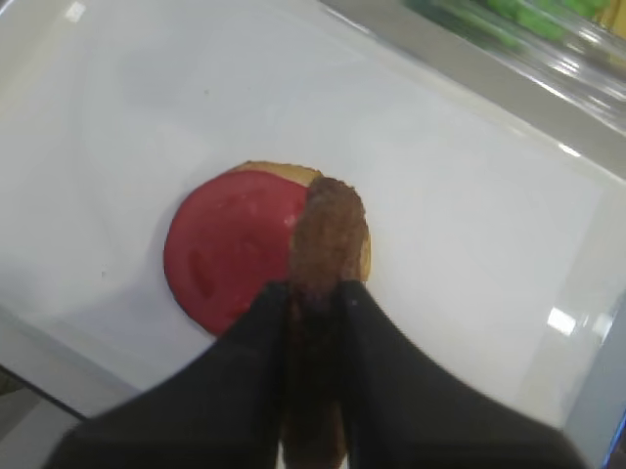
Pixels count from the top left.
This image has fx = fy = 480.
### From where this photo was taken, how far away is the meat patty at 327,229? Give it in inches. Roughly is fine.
5in

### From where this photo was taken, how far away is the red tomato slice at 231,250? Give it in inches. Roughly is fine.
9in

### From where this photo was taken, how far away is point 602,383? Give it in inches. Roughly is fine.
10in

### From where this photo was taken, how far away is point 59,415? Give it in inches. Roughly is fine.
9in

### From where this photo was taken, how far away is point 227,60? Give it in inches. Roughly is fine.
10in

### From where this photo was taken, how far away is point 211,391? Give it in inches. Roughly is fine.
3in

